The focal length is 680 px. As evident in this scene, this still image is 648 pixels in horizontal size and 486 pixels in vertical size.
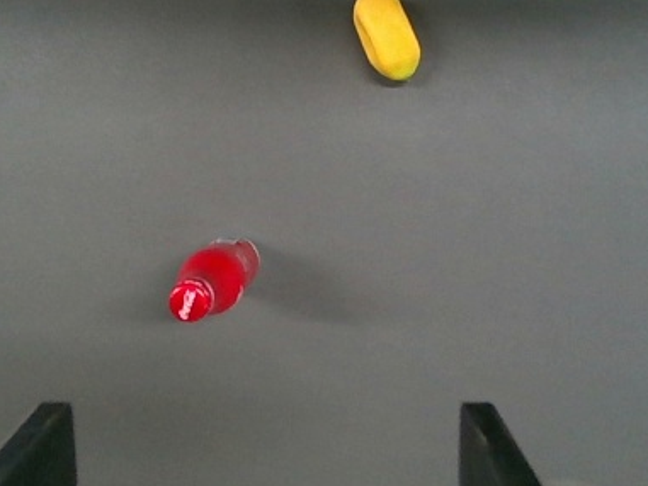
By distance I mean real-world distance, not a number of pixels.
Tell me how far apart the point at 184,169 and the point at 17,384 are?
0.881ft

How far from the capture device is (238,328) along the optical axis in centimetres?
64.6

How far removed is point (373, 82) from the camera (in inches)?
24.10

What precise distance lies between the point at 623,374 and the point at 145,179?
1.578 ft

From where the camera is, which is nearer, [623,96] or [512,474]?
[512,474]

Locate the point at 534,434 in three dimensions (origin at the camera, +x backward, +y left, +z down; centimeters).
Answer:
(-67.6, -20.2, 18.2)

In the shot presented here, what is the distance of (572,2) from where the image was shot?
600 mm

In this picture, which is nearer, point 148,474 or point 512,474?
point 512,474

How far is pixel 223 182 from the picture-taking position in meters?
0.628

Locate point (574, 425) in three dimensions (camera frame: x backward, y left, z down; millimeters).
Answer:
(-661, -234, 170)

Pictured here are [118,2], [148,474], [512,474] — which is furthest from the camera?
[148,474]

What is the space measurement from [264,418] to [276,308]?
10.9cm

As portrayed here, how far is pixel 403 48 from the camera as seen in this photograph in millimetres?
559

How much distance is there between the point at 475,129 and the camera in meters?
0.616

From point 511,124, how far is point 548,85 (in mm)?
48

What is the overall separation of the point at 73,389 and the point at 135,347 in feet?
0.273

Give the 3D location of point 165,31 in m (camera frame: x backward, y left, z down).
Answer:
(-0.609, 0.147, -0.197)

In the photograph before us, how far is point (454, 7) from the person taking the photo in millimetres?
603

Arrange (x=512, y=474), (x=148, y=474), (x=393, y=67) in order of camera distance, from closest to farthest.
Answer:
1. (x=512, y=474)
2. (x=393, y=67)
3. (x=148, y=474)

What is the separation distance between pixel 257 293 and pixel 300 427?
0.136 meters

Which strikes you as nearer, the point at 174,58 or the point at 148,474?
the point at 174,58

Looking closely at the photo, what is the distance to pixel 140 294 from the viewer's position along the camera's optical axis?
64.4 cm

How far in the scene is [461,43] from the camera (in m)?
0.607
